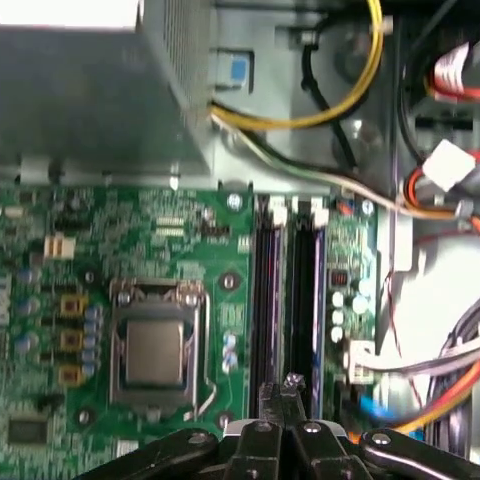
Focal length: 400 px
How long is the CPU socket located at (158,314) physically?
6.9 centimetres
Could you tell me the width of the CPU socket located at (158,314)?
4.6 centimetres
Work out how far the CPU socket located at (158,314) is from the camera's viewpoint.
20.9 centimetres
